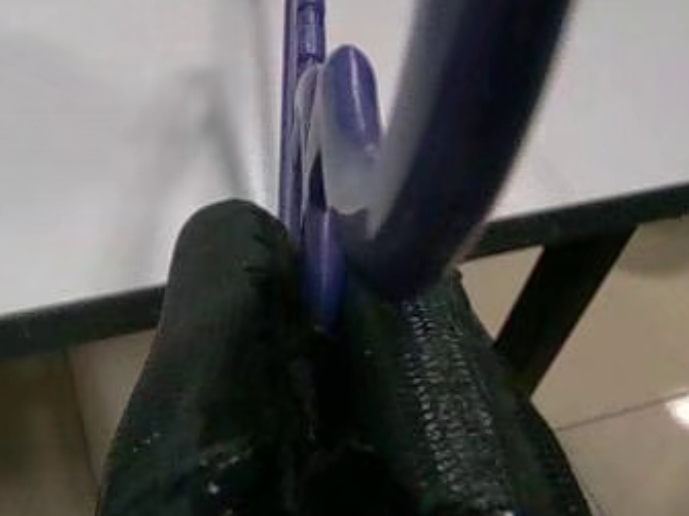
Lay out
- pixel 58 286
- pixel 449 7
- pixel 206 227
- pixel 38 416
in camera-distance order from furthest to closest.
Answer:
pixel 38 416 → pixel 58 286 → pixel 206 227 → pixel 449 7

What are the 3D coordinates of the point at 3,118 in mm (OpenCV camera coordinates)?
(-95, -38, 223)

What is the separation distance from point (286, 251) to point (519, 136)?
0.097ft

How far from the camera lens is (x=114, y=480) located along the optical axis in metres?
0.064

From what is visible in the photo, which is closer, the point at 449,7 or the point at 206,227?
the point at 449,7

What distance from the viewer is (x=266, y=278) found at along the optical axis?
7.7 centimetres

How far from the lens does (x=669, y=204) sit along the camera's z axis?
0.276 m

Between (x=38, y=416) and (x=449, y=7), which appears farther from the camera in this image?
(x=38, y=416)

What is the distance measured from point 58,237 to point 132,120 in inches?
1.97

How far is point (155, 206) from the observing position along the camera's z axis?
0.213 meters

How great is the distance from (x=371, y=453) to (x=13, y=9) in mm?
242

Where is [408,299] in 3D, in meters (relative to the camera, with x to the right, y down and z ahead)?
(0.005, 0.003, 0.069)

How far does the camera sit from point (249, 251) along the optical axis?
0.080 metres

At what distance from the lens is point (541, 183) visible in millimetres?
256

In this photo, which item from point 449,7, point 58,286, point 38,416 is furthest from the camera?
point 38,416

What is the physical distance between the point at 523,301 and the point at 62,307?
295mm

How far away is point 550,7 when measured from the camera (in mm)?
54

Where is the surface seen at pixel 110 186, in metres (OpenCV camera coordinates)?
(-0.061, -0.019, 0.214)

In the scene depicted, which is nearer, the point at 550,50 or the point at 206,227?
the point at 550,50

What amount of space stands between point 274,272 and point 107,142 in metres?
0.161

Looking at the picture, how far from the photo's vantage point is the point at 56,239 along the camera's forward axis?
0.649ft

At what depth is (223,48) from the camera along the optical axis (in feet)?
0.876

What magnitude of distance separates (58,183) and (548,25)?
0.585ft
